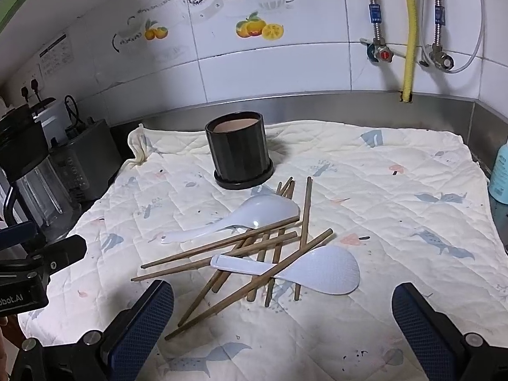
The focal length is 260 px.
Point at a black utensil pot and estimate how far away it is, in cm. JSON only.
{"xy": [236, 136], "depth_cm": 40.2}
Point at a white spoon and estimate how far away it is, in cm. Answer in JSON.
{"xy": [257, 211], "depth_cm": 38.3}
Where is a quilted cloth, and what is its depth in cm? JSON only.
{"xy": [316, 378], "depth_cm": 19.8}
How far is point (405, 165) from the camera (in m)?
0.449
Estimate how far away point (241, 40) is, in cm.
47.1
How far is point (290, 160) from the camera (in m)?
0.515
